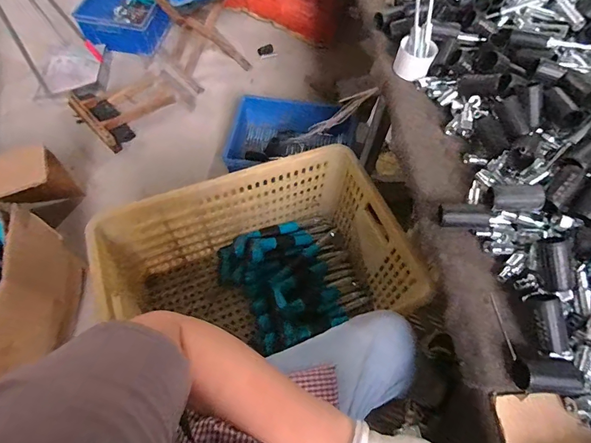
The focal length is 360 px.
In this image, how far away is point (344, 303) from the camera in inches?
39.53

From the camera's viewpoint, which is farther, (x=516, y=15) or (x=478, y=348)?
(x=516, y=15)

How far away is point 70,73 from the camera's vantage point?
1.45m

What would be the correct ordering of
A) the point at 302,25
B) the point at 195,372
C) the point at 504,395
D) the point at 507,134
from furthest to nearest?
the point at 302,25
the point at 507,134
the point at 504,395
the point at 195,372

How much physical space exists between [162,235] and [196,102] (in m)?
0.69

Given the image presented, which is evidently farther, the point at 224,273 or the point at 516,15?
the point at 224,273

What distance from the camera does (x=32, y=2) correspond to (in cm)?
125.6

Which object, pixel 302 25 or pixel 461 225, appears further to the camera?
pixel 302 25

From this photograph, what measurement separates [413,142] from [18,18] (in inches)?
57.88

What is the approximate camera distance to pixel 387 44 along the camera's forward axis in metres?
0.69

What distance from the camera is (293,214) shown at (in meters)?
1.07

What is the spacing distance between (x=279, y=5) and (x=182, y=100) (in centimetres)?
61.0

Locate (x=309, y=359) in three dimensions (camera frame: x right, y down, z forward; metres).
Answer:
(0.021, 0.212, 0.553)

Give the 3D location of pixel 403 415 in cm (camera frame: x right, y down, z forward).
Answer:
(25.7, 46.2, 86.2)

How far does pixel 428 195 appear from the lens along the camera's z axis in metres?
0.55

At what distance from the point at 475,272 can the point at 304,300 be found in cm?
55.6

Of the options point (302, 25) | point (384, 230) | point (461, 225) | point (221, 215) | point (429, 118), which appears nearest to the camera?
point (461, 225)

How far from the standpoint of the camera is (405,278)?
2.657ft

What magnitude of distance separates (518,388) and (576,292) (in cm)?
14.0

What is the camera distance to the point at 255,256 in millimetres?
953

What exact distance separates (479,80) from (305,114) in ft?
2.46

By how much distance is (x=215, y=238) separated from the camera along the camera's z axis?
40.06 inches

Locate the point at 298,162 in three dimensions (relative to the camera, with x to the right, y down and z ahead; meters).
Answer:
(0.009, -0.146, 0.893)
